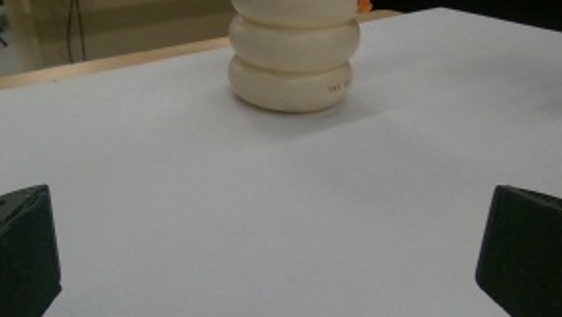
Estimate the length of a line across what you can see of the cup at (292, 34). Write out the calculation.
True size ≈ 9.8 cm
Edges: (228, 32), (358, 37)
Size in pixels = sqrt((358 - 228)^2 + (37 - 32)^2) = 130 px
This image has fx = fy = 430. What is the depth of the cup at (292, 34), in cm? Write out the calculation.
Distance = focal length * true size / size in pixels = 430 * 9.8 / 130 = 32.4 cm
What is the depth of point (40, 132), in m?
0.311
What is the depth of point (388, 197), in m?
0.248
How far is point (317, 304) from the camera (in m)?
0.184
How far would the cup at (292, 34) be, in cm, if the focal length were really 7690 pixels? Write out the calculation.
Distance = focal length * true size / size in pixels = 7690 * 9.8 / 130 = 579.7 cm
